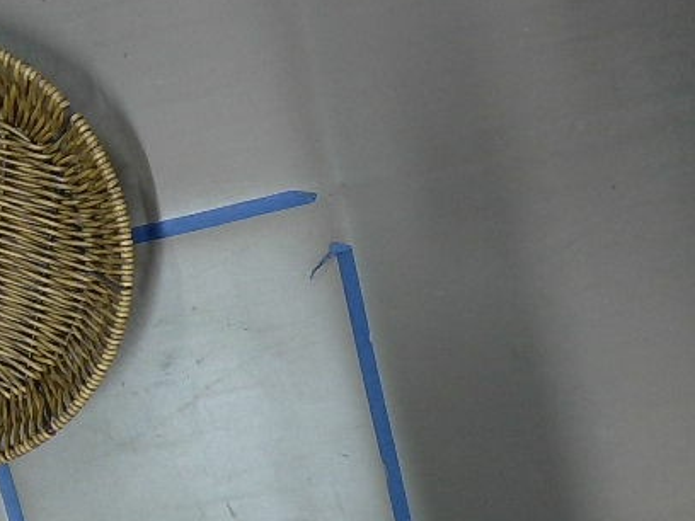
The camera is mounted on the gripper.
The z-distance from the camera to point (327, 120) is 45.6 centimeters.
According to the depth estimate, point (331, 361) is 46.5 centimeters from the camera.
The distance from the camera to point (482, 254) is 46.3 centimeters.
